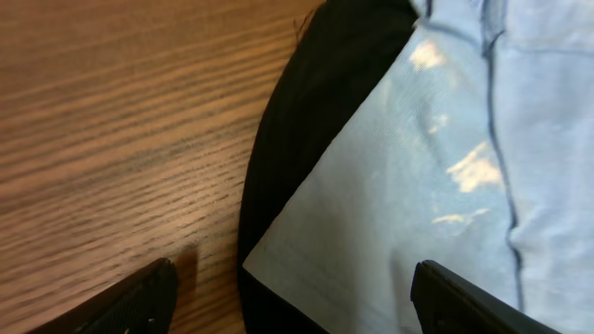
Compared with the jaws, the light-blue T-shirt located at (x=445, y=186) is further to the right in the image.
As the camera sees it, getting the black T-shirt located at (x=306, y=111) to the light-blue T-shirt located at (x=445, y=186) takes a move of 5.7 cm to the right, 3.2 cm down and 0.5 cm back.
